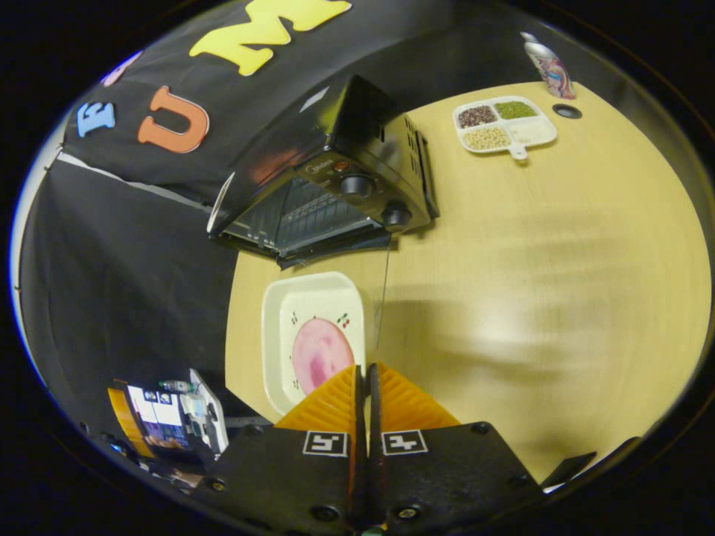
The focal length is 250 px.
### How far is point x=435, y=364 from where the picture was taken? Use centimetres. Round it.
26 cm or so.

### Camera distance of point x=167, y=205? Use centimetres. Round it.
91 cm or so.

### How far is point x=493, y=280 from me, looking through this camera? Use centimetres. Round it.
It's roughly 24 cm from the lens.

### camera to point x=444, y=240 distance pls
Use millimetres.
Point x=444, y=240 sits about 300 mm away.

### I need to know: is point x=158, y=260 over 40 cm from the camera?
Yes.

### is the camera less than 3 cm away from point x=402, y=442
No.

